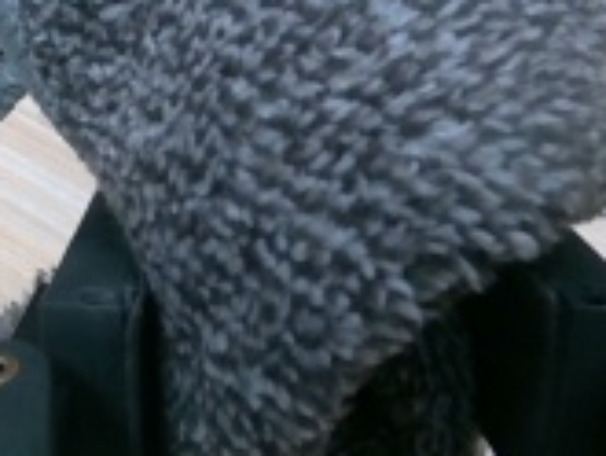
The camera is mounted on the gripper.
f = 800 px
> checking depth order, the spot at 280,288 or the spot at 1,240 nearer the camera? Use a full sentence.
Between the spot at 280,288 and the spot at 1,240, the one closer to the camera is the spot at 280,288.
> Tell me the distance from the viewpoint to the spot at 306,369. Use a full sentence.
In camera coordinates, the spot at 306,369 has a depth of 6.6 centimetres.
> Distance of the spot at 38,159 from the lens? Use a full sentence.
Looking through the camera, the spot at 38,159 is about 24.0 centimetres away.
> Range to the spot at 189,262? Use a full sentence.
The photo places the spot at 189,262 at a depth of 7.2 centimetres.
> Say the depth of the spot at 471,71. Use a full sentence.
From the lens, the spot at 471,71 is about 6.4 centimetres away.
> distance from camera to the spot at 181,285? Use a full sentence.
The depth of the spot at 181,285 is 7.3 centimetres.
